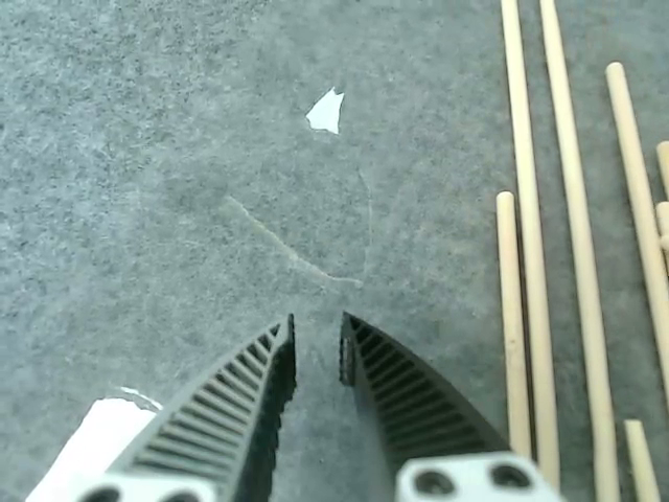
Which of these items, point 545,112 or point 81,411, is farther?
point 545,112

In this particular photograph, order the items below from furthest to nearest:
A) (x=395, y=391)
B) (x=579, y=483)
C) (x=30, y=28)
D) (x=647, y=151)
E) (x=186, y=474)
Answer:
(x=30, y=28)
(x=647, y=151)
(x=579, y=483)
(x=395, y=391)
(x=186, y=474)

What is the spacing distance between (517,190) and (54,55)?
188 millimetres

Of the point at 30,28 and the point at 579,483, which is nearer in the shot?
the point at 579,483

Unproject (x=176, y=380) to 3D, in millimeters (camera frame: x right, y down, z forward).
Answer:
(-51, 42, 153)

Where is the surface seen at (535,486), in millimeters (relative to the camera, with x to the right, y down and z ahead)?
(30, 36, 71)

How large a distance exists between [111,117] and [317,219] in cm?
9.0

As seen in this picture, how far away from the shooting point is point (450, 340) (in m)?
0.154

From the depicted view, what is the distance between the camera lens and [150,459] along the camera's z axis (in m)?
0.079

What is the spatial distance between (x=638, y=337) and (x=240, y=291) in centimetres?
13.0

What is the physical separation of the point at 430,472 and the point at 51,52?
0.208 meters

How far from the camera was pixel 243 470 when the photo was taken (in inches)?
3.07

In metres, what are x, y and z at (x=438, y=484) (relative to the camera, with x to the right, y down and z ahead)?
(0.016, 0.037, 0.074)

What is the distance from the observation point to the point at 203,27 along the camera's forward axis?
0.191 metres

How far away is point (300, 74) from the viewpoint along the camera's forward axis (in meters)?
0.183

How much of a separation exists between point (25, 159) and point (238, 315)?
103 mm

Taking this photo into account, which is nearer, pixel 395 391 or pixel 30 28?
pixel 395 391

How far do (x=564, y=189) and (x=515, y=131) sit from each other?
0.088 feet

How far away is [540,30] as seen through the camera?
185 millimetres

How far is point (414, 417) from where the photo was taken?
0.298ft

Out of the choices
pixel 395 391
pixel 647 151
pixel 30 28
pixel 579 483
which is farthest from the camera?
pixel 30 28

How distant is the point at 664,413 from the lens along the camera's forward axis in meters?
0.145

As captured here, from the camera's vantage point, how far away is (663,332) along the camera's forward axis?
0.147 metres
